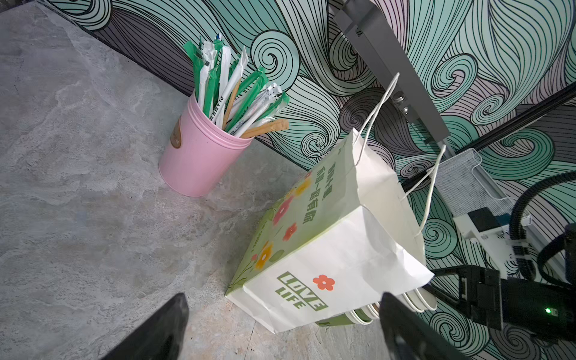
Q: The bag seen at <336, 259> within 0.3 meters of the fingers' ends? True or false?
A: true
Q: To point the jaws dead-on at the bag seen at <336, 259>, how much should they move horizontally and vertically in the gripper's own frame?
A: 0.056 meters to the right and 0.078 meters down
